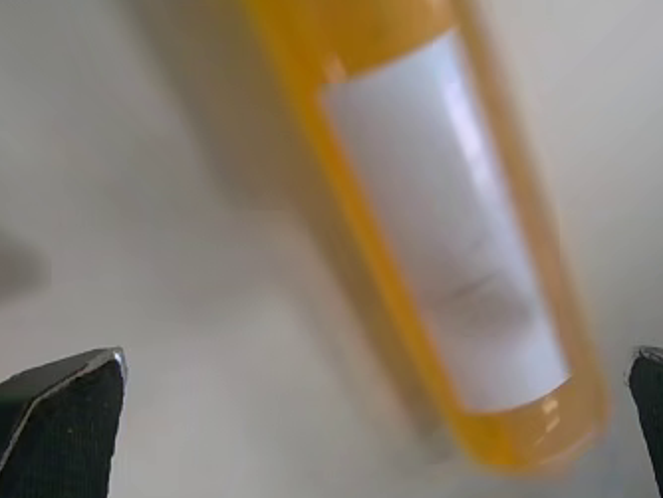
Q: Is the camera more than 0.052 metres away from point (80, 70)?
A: yes
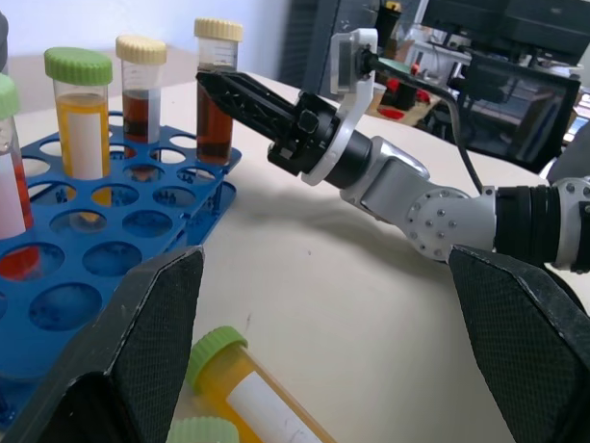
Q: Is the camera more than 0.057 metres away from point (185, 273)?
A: yes
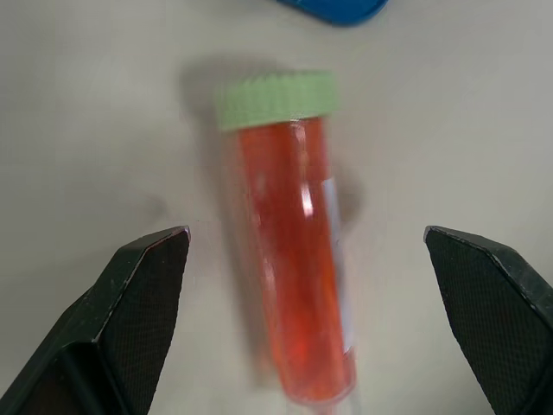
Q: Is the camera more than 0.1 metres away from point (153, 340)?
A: no
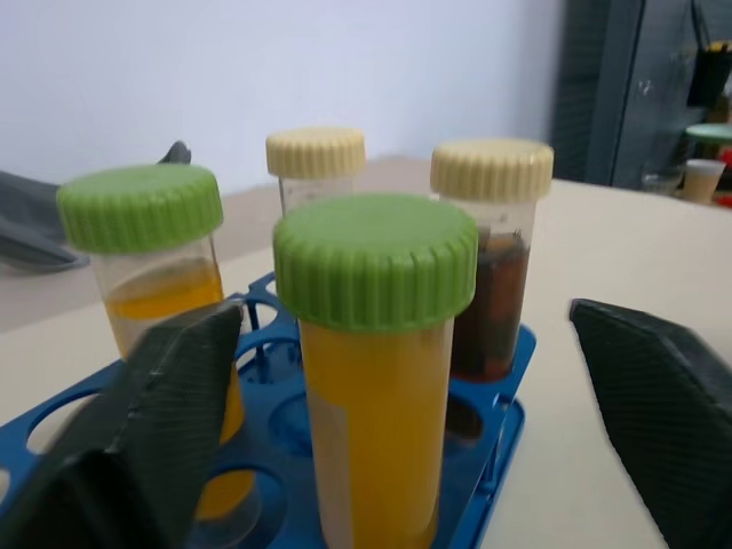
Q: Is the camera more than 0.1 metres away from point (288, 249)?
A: no
